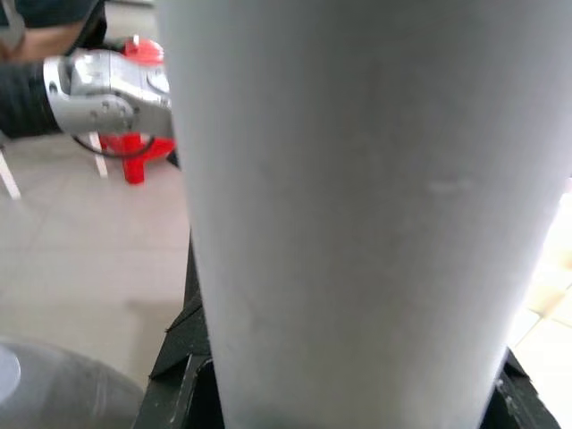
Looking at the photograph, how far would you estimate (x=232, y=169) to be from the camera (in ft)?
0.16

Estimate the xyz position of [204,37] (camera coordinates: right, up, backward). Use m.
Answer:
(-0.010, 0.020, -0.043)

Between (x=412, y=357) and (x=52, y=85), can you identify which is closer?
(x=412, y=357)

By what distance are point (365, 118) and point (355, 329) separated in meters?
0.03

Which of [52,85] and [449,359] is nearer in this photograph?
[449,359]

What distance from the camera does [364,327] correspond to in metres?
0.05

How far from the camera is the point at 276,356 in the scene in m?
0.06

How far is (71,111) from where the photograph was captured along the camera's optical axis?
279 mm

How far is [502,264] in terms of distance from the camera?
0.157 feet

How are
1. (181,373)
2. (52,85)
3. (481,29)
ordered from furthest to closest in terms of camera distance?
(52,85) > (181,373) > (481,29)

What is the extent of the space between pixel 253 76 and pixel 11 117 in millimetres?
315

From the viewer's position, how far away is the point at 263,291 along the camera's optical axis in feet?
0.17

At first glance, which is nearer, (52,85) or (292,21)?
(292,21)

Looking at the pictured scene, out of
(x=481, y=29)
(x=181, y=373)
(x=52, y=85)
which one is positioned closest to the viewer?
(x=481, y=29)

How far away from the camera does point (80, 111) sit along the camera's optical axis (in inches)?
11.05

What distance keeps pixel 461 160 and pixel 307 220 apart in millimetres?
19

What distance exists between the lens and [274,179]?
0.04 meters

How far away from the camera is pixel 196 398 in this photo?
61 millimetres

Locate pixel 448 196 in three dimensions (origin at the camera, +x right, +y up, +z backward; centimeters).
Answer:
(1.9, 0.2, -4.3)

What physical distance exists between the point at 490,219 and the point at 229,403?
51 mm

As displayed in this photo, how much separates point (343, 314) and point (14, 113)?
0.32 metres

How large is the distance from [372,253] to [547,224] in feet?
0.08

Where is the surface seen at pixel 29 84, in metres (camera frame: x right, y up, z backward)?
(-0.192, 0.094, -0.268)
